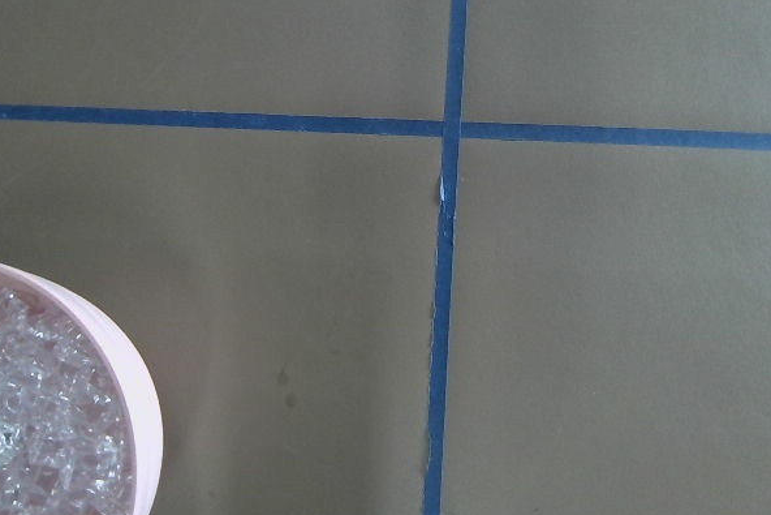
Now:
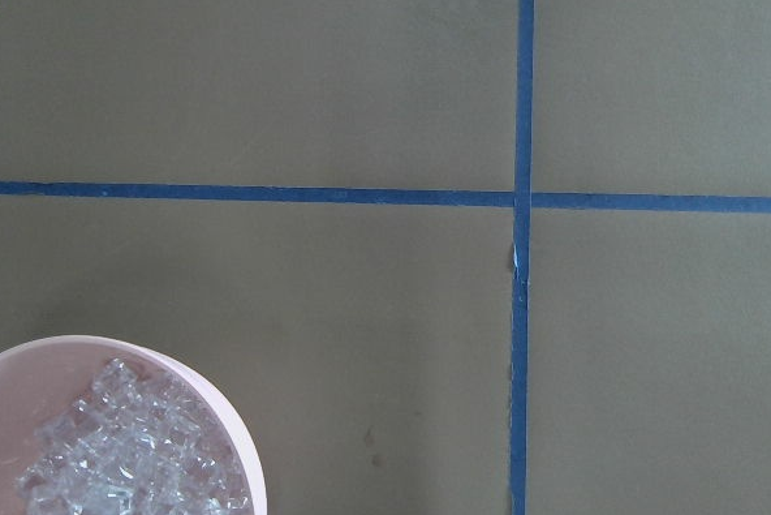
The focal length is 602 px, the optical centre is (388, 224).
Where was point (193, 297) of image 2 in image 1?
[98, 228]
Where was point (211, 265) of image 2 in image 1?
[118, 194]
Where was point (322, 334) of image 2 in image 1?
[235, 268]
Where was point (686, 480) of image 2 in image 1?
[610, 423]
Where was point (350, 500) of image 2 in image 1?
[261, 441]
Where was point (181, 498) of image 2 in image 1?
[73, 435]
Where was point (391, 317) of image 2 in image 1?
[309, 251]
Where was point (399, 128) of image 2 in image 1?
[323, 50]
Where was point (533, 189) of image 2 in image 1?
[463, 119]
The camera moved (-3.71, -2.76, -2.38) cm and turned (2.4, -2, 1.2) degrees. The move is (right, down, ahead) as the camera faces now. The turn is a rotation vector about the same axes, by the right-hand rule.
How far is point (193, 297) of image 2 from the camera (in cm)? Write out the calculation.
In image 1: (98, 228)
Lens distortion: small
Without the rotation = (98, 228) rotated by (-2.4, 2, -1.2) degrees = (124, 259)
Parallax in x = 124 - 193 = -69 px
Pixels from centre = 124 - 388 = -264 px
Depth = (focal length · move right - pixels from centre · move ahead) / parallax = (602 · (-3.71) - (-264) · (-2.38)) / (-69) = (-2233.42 - 628.32) / (-69) = -2861.74 / (-69) = 41.5 cm
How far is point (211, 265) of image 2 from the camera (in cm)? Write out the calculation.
In image 1: (118, 194)
Lens distortion: small
Without the rotation = (118, 194) rotated by (-2.4, 2, -1.2) degrees = (143, 225)
Parallax in x = 143 - 211 = -68 px
Pixels from centre = 143 - 388 = -245 px
Depth = (focal length · move right - pixels from centre · move ahead) / parallax = (602 · (-3.71) - (-245) · (-2.38)) / (-68) = (-2233.42 - 583.1) / (-68) = -2816.52 / (-68) = 41.4 cm
